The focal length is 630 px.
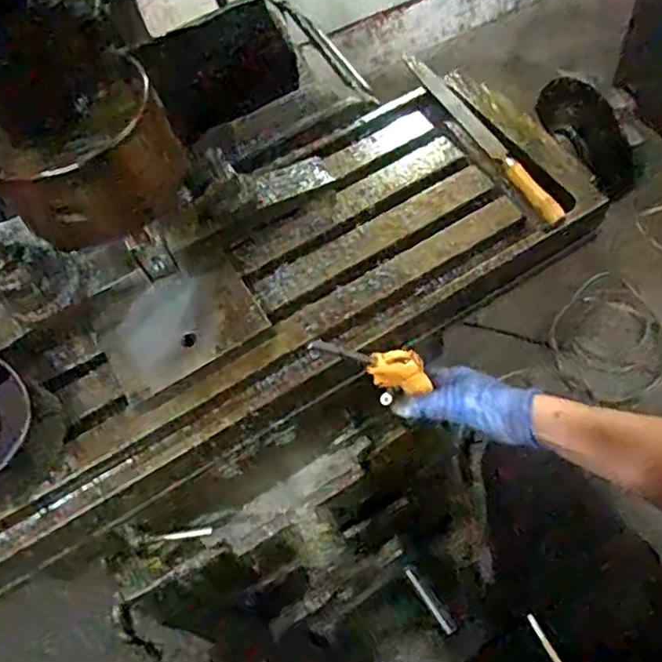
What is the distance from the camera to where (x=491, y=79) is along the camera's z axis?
2167 millimetres

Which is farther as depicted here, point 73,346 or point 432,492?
point 432,492

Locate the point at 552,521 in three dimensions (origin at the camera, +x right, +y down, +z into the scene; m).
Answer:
(0.206, 0.177, 0.573)

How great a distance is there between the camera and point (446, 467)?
641 millimetres

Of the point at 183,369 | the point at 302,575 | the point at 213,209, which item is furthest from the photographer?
the point at 302,575

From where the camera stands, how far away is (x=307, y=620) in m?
0.62

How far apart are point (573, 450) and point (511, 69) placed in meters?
1.99

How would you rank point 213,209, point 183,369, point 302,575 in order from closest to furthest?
point 183,369, point 213,209, point 302,575

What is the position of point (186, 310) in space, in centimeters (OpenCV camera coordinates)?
(-12.4, -1.8, 54.9)

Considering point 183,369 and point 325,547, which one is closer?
point 183,369

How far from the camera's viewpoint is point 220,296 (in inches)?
21.79

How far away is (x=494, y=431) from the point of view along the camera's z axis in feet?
1.79

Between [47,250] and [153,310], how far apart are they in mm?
94

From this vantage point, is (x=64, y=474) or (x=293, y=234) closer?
(x=64, y=474)

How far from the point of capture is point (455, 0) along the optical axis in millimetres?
1959

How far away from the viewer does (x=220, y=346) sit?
1.728 ft

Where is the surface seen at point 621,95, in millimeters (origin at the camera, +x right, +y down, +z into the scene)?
(936, -760, 1931)

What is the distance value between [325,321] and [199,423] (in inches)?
5.37

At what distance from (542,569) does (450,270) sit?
0.952ft

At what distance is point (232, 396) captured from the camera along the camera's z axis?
0.54 meters

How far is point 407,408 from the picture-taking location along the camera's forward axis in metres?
0.57

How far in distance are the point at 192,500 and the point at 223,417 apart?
0.14 metres

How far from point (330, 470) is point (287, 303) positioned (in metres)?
0.20
